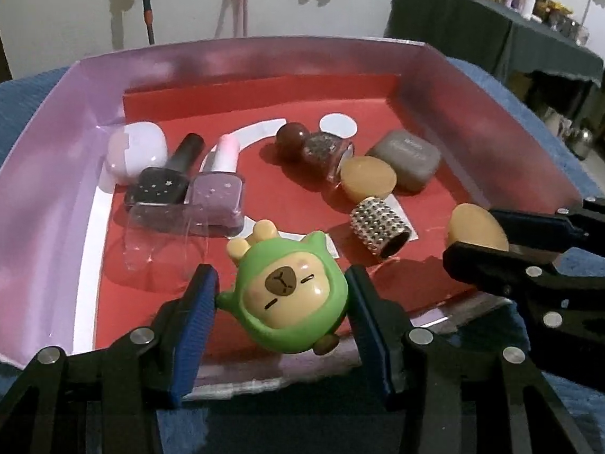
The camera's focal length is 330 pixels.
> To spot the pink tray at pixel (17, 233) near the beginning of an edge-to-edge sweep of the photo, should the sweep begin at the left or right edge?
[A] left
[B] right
A
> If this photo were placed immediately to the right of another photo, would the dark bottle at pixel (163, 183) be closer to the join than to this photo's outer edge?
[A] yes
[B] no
A
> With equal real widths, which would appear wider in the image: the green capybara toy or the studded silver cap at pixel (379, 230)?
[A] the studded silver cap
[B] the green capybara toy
B
